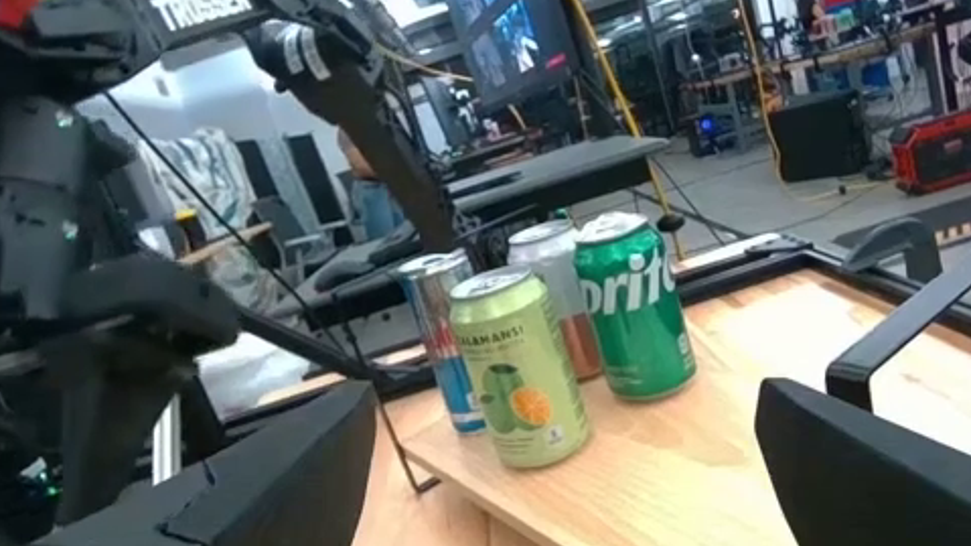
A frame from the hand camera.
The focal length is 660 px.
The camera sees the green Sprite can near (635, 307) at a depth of 0.446 metres.
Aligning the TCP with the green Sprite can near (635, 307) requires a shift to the right.
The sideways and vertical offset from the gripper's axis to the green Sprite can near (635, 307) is 0.073 metres right and 0.112 metres down.
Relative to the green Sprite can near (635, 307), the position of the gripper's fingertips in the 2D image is lower.
